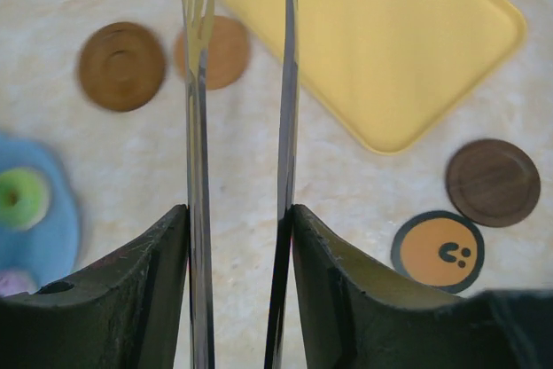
The distance of the yellow tray located at x=411, y=29 from the brown coaster located at x=492, y=171 is about 173 millimetres.
The yellow tray located at x=411, y=29 sits 421 millimetres from the camera.
Edge to edge, the brown coaster located at x=492, y=171 spans 91 millimetres.
